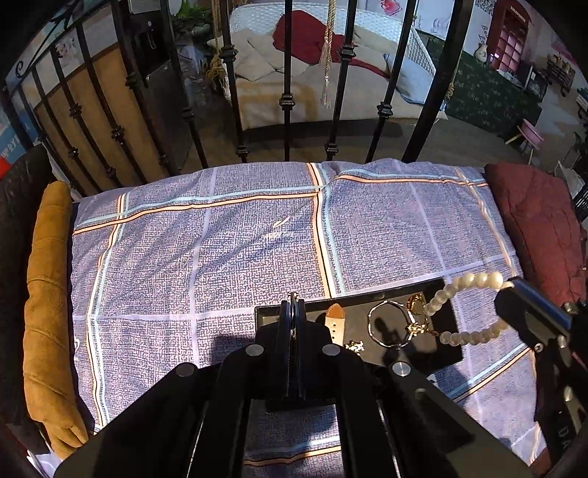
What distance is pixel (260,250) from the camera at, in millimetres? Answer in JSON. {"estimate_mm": 252}
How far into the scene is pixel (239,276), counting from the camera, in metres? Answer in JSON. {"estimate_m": 0.240}
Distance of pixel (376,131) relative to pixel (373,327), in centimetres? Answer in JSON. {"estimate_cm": 47.4}
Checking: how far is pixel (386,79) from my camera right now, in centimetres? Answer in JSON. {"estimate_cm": 90.3}
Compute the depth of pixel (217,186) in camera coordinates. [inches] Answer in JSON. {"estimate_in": 11.9}
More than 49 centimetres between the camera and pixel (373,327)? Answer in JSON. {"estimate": false}
